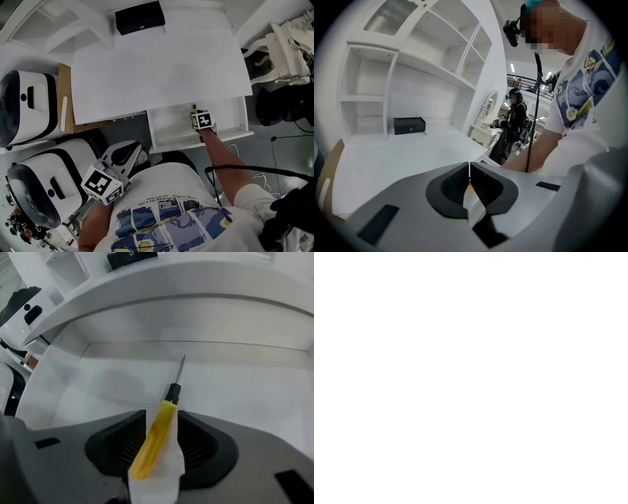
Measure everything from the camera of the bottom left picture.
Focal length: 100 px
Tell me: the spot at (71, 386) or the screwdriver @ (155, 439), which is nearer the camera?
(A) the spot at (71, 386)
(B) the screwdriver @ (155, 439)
B
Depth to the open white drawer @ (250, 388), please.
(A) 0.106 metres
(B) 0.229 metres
A
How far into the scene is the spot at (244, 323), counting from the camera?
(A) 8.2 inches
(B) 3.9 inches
B
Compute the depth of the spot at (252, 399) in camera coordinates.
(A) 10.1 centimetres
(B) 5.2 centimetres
A
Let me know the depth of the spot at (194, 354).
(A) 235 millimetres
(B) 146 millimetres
B
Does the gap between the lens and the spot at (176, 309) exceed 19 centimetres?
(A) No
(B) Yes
A
